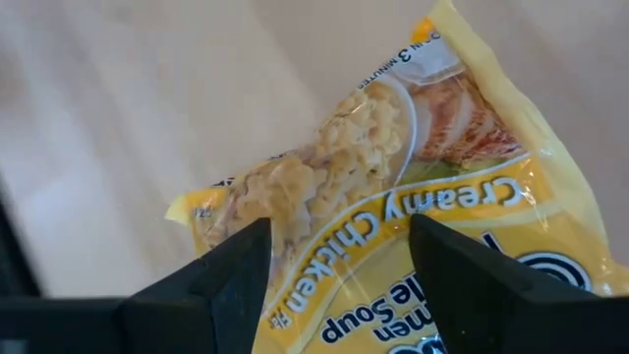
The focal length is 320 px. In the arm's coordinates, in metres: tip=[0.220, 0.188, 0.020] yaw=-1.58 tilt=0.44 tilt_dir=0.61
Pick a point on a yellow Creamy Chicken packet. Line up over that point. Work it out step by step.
Yellow Creamy Chicken packet: pixel (393, 197)
Going straight down, the gripper lands at: (344, 230)
Gap right in the image ≈ 0.016 m
Gap up in the image ≈ 0.012 m
Image right, in the arm's axes = (cos(yaw), sin(yaw)) = (cos(-1.58), sin(-1.58)) = (-0.009, -1.000)
Image up, in the arm's axes = (-sin(yaw), cos(yaw)) = (1.000, -0.009)
Move = gap right * image right + gap up * image up = 0.016 * (-0.009, -1.000) + 0.012 * (1.000, -0.009) = (0.012, -0.016) m
New position = tip + move = (0.220, 0.188) + (0.012, -0.016) = (0.232, 0.172) m
Length of the move = sqrt(0.012^2 + (-0.016)^2) = 0.02000 m
Lined up before moving (within 0.02 m)? 0.02000 >= 0.02, so no
